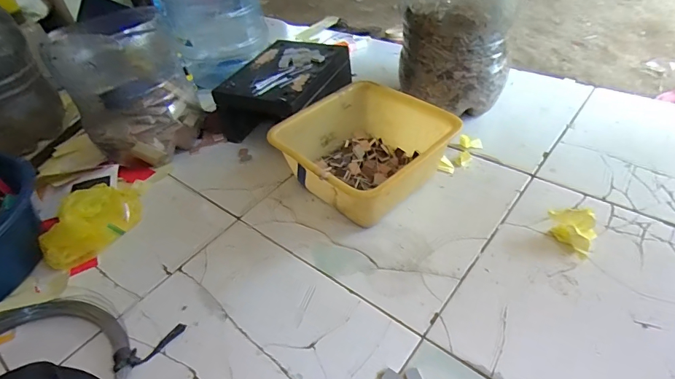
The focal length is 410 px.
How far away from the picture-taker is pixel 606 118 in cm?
86.2

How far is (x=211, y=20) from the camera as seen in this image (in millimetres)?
1117

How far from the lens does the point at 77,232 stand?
27.17 inches

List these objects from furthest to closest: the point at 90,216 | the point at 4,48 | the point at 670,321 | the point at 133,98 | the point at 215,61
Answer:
the point at 215,61, the point at 4,48, the point at 133,98, the point at 90,216, the point at 670,321

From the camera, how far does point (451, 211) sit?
0.72m

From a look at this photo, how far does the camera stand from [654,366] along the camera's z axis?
0.51m

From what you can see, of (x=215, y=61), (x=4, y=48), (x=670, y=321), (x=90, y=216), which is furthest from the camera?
(x=215, y=61)

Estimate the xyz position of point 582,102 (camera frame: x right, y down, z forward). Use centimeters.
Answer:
(55.3, -19.6, 92.4)

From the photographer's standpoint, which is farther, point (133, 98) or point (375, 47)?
point (375, 47)

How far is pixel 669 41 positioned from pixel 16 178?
1743 mm

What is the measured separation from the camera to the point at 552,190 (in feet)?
2.41

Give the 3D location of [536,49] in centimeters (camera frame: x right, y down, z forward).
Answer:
(64.1, -44.9, 131.9)

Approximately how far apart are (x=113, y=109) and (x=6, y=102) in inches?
8.64

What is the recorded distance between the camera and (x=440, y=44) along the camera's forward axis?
31.34 inches

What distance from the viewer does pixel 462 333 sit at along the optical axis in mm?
565

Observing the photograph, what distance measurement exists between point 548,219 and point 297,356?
1.479ft

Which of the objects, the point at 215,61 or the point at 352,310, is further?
the point at 215,61

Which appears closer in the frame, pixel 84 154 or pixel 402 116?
pixel 402 116

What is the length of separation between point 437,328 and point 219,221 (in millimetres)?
414

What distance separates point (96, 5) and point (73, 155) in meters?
0.43

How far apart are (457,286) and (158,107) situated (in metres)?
0.66

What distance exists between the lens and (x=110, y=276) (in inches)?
27.02

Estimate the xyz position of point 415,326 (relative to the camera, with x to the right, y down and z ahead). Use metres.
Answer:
(0.109, 0.193, 0.576)
